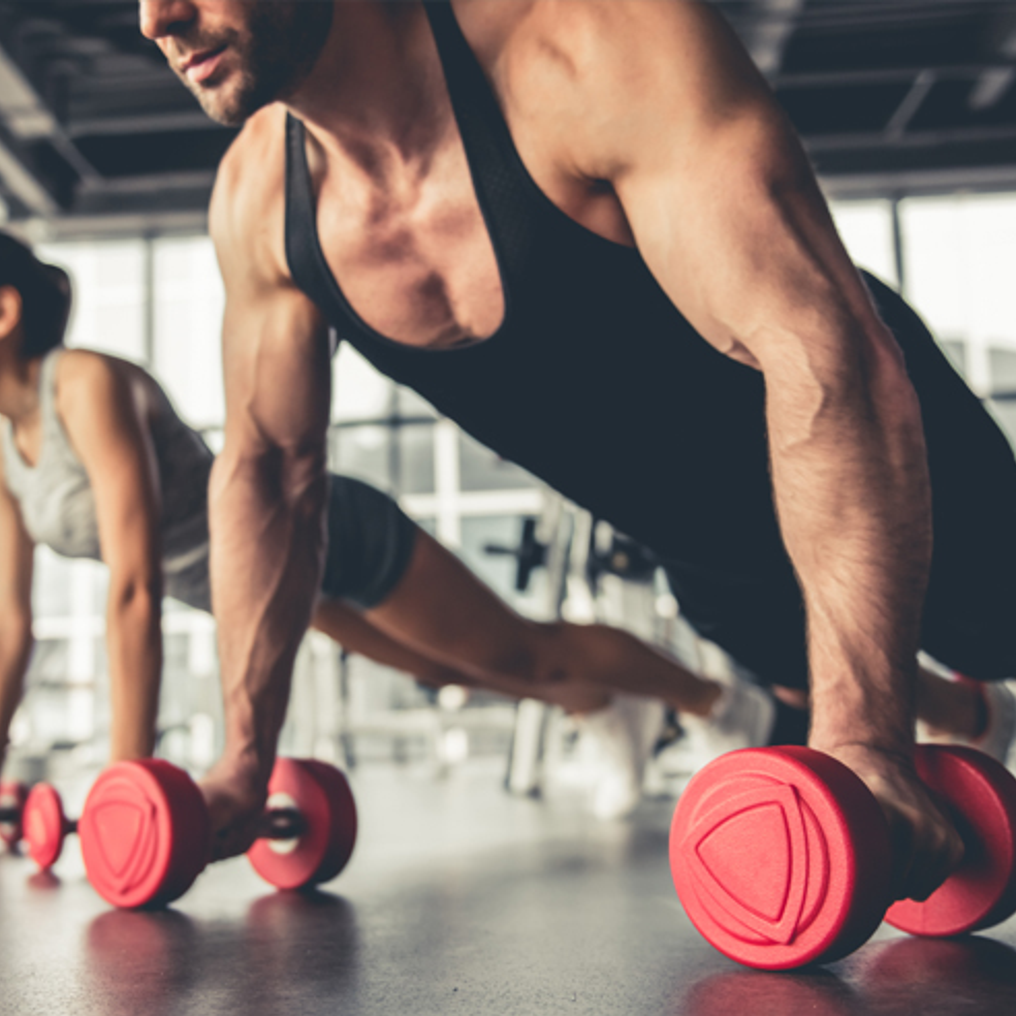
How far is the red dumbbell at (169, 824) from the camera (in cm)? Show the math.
Endpoints: (79, 836), (356, 810)
Real span ≈ 25.0 cm
Span in the image = √((356 - 79)² + (836 - 810)²) = 278 px
Focal length ≈ 1180 px
Distance from the camera = focal length × real span / span in the image = 1180 × 25.0 / 278 = 106.1 cm
